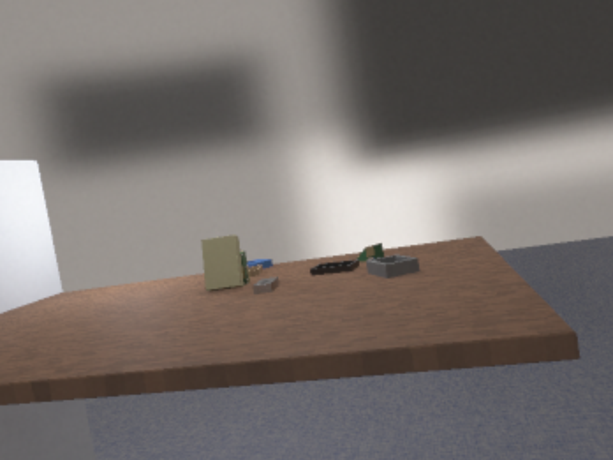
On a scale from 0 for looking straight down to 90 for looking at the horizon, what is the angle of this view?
Approximately 86 deg
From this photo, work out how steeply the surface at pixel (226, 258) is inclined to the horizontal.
Approximately 74 deg
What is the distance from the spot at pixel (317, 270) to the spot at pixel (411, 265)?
Approximately 0.23 m
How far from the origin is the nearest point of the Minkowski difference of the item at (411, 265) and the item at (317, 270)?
Approximately 0.06 m
